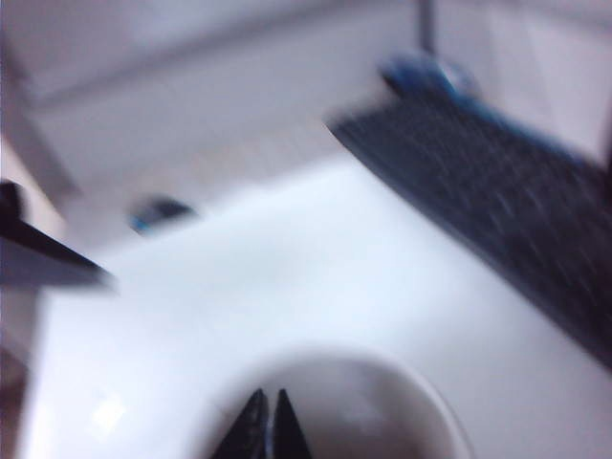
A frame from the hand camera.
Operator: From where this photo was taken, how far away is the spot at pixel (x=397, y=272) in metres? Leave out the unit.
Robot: 0.344
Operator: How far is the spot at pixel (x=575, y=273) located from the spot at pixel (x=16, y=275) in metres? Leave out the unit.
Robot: 0.303
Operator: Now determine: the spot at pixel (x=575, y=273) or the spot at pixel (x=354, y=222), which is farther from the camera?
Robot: spot at pixel (x=354, y=222)
